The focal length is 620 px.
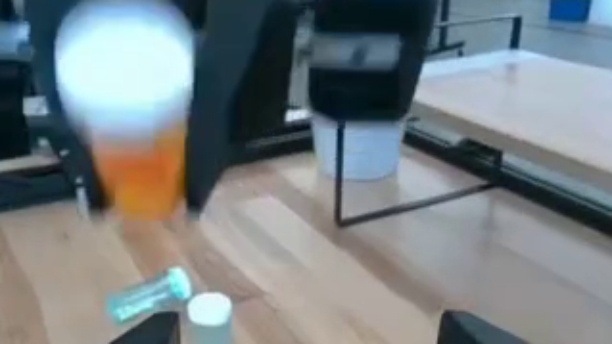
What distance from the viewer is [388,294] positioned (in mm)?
499

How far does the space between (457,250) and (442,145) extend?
243mm

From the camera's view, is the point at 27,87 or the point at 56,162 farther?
the point at 56,162

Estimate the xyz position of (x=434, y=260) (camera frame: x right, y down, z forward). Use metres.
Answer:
(0.112, 0.079, 0.553)

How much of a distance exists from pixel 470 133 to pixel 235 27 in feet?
0.879

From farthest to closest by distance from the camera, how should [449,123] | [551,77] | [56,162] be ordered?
[56,162] → [551,77] → [449,123]

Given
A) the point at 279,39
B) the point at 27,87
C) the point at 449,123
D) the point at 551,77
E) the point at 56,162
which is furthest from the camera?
the point at 56,162

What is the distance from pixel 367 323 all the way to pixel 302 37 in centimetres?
28.6

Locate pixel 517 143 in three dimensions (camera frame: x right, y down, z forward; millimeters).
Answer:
(129, -17, 397)

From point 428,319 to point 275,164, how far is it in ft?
1.179

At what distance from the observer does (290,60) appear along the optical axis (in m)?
0.231

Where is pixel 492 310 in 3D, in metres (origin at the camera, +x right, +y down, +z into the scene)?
(0.142, 0.107, 0.479)

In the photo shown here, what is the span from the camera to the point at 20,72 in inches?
9.09

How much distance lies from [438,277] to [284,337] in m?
0.152

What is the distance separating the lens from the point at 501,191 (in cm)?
69.2

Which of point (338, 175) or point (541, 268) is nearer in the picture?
point (541, 268)

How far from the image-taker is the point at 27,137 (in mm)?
996

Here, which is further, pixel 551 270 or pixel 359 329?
pixel 551 270

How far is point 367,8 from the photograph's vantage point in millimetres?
232

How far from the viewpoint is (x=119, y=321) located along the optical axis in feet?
1.512

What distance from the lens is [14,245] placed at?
0.584 metres

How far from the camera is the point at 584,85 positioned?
0.511 m

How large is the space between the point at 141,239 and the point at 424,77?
0.989 feet
